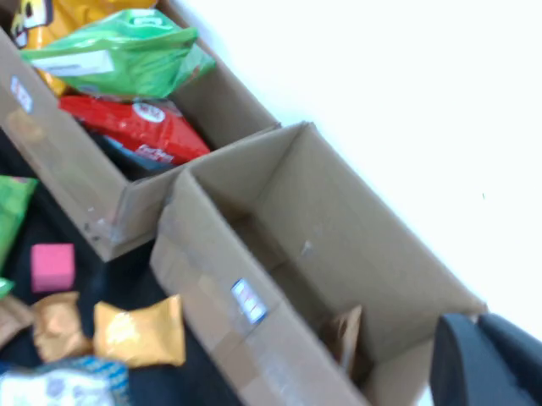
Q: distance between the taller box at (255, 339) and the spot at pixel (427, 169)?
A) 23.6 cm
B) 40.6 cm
A)
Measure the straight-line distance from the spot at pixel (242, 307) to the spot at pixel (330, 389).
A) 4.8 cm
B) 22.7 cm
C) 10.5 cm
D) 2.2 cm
C)
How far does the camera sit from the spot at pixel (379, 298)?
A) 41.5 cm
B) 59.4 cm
B)
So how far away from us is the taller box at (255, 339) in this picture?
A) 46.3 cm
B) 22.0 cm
A)
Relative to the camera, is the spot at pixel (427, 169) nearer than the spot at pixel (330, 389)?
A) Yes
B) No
B)
